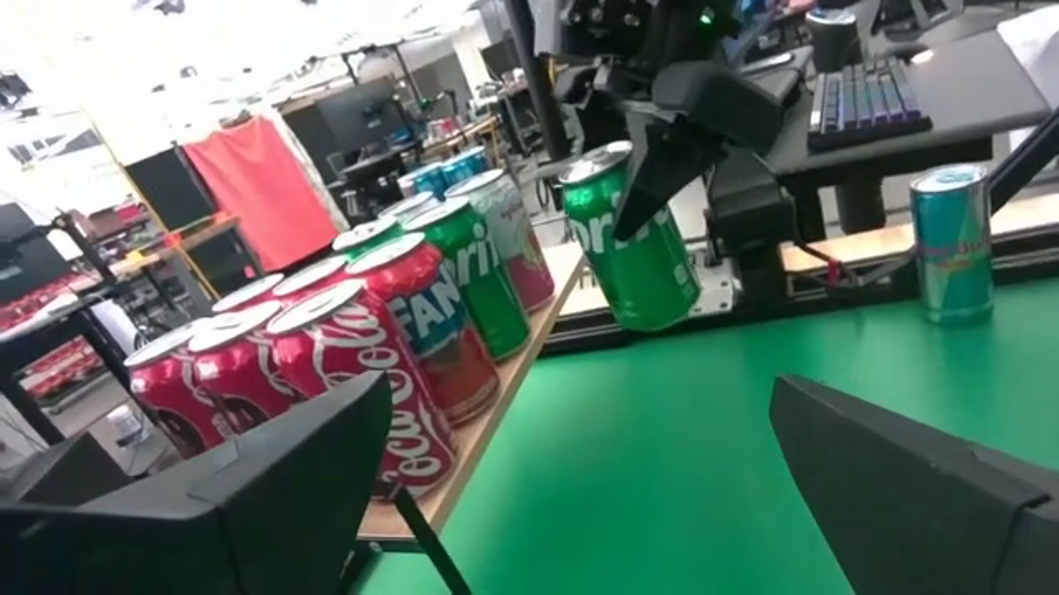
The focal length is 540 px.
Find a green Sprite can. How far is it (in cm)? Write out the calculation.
Position in the image: (646, 275)
Opposite edges: (589, 152), (671, 325)
Size in pixels = √((671 − 589)² + (325 − 152)²) = 191 px
Actual size ≈ 13.0 cm
Distance = focal length × actual size ÷ size in pixels = 540 × 13.0 ÷ 191 = 36.8 cm
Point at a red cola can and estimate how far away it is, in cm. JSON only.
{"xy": [237, 371], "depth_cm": 29.3}
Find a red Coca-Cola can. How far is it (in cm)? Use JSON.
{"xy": [336, 331], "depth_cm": 26.5}
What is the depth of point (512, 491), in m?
0.51
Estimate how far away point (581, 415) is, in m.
0.57
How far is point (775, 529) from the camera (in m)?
0.37
